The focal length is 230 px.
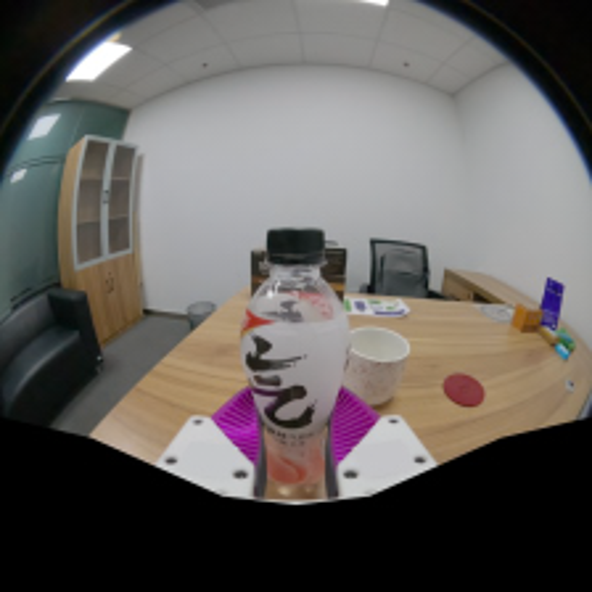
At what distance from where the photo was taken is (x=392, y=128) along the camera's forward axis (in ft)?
4.648

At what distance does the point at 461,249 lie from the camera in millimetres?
1658

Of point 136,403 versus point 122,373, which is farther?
point 122,373

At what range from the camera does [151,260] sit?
199.0 centimetres

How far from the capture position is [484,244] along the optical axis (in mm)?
1375

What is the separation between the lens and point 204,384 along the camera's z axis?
1.036 ft

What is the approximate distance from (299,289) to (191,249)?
82.55 inches

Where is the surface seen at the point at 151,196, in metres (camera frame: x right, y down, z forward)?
(-1.418, -0.966, 1.785)

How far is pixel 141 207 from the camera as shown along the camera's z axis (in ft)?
5.994

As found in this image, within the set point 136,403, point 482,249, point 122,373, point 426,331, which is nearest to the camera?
point 136,403

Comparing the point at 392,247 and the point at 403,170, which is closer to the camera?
the point at 392,247

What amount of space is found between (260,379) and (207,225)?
2004 millimetres

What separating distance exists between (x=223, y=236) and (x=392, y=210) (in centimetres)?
141.7

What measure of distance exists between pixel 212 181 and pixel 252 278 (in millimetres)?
1533

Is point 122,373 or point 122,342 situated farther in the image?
point 122,342

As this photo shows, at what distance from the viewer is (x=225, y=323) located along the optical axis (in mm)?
526

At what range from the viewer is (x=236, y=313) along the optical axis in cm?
58.8

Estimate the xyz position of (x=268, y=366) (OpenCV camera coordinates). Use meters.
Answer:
(-0.012, 0.029, 0.092)

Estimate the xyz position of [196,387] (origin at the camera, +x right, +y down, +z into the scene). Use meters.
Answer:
(-0.150, 0.139, 0.307)

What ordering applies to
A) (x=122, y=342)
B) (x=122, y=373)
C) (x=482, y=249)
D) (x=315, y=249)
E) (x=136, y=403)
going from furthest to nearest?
1. (x=122, y=342)
2. (x=482, y=249)
3. (x=122, y=373)
4. (x=136, y=403)
5. (x=315, y=249)

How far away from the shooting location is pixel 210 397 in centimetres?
28.9

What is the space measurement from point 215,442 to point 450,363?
0.449m

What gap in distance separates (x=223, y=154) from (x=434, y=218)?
1.871 metres
